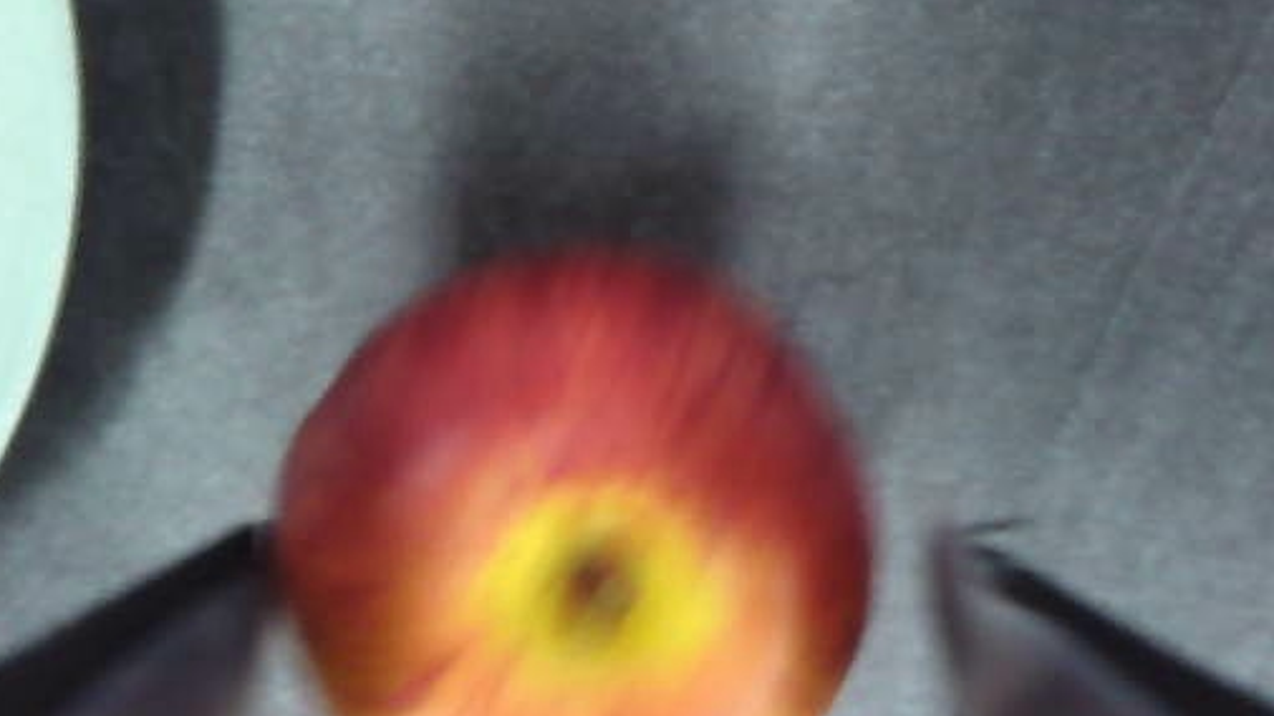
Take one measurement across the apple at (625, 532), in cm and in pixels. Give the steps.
Actual size ~ 6.0 cm
Opposite edges: (310, 652), (850, 448)
Apparent size = sqrt((850 - 310)**2 + (652 - 448)**2) = 577 px
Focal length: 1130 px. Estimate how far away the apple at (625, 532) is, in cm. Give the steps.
Depth = focal length * actual size / apparent size = 1130 * 6.0 / 577 = 11.8 cm
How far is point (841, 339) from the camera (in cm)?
17.7
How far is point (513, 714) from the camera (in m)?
0.113
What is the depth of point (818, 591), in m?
0.115
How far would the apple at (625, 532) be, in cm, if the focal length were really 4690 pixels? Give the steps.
Depth = focal length * actual size / apparent size = 4690 * 6.0 / 577 = 48.8 cm
